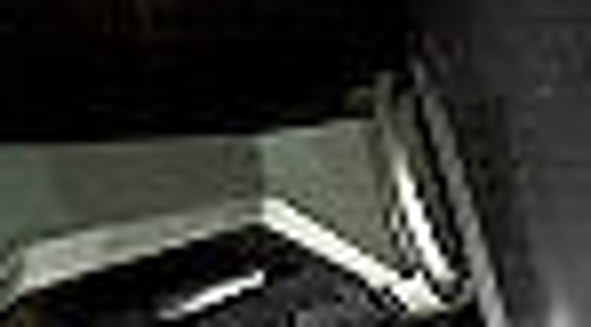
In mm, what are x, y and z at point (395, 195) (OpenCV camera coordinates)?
(45, 14, 323)

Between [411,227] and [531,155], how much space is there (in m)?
0.095

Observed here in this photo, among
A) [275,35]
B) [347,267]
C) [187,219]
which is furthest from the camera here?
[275,35]

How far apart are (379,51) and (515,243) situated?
0.440ft

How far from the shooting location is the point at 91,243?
184 millimetres

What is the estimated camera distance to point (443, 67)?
40.0 cm

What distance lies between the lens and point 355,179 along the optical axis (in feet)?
1.015

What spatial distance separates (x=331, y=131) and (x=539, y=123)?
138 millimetres

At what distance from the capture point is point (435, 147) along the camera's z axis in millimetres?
362

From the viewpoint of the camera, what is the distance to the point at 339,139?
305 mm

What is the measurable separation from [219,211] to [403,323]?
201mm

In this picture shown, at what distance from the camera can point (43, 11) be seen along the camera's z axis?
1.811ft

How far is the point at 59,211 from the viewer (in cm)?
17.5

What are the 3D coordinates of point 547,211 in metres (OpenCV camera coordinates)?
(0.133, 0.026, 0.373)

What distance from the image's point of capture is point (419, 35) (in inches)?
16.05

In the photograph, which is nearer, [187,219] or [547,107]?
[187,219]

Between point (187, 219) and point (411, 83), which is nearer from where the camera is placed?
point (187, 219)

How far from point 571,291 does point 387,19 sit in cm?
18.3

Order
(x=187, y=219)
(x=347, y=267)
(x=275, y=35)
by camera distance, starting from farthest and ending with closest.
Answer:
(x=275, y=35), (x=347, y=267), (x=187, y=219)

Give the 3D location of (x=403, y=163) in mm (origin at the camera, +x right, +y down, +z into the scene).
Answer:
(50, 0, 329)

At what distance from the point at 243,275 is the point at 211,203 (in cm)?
7.7

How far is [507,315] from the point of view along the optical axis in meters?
0.370
